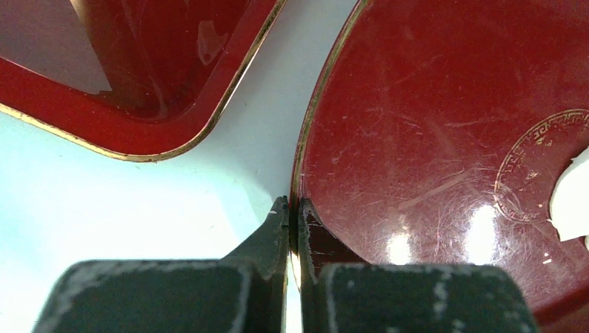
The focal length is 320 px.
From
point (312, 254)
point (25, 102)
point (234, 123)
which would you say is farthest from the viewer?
point (234, 123)

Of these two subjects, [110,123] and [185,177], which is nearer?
[110,123]

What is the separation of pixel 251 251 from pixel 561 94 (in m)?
0.168

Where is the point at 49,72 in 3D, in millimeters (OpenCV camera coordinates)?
(-91, -35, 118)

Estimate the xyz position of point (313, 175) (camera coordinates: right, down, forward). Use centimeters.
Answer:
(0.8, 0.4, 13.5)

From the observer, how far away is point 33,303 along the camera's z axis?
16.1 centimetres

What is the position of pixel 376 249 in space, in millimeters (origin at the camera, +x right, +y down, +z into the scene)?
(41, 42, 159)

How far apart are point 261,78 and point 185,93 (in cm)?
3.2

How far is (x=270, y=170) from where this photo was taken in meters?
0.151

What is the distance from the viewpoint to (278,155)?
14.9 centimetres

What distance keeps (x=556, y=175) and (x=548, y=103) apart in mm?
46

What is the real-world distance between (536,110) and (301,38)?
0.121 metres

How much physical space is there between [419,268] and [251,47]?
10.5cm

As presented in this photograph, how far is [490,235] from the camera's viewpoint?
0.587ft

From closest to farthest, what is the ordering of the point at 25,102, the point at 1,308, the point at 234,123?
the point at 25,102 < the point at 234,123 < the point at 1,308

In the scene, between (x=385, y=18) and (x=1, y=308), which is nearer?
(x=385, y=18)

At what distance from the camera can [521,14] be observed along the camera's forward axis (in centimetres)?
13.0

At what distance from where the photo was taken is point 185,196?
5.89 inches

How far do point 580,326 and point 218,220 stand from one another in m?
0.255

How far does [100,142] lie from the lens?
113 millimetres

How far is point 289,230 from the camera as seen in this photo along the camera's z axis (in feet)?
0.362

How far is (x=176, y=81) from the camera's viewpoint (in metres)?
0.127
